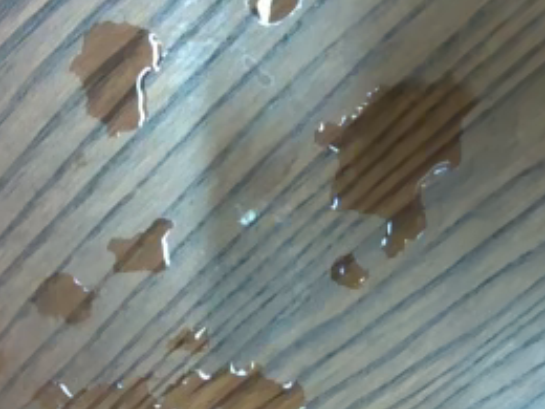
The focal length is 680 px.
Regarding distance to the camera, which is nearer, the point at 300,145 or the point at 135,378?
the point at 300,145

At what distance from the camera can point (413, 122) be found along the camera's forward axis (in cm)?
19.0

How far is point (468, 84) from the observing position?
0.185m

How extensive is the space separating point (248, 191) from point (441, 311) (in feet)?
0.225

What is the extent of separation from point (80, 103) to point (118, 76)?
0.045 ft

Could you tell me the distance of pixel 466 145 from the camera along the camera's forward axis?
0.189 metres

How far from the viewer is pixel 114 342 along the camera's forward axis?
218mm

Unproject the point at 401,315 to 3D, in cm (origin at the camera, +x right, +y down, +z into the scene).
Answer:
(4.0, 3.4, 20.5)

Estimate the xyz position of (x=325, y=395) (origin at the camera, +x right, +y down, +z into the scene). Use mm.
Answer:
(17, 61, 214)

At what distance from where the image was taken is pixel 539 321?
200mm

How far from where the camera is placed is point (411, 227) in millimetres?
197

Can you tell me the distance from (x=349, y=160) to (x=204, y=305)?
6.3 cm

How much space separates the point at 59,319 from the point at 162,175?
5.8 centimetres

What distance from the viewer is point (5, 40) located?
197 mm

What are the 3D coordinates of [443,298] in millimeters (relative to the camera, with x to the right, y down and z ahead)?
(52, 29, 202)

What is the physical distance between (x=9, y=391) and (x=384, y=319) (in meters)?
0.122

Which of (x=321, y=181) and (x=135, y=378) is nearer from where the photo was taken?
(x=321, y=181)

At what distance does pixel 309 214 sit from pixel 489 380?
0.255 ft

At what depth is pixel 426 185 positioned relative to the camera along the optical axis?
7.62 inches

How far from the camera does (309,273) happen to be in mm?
205
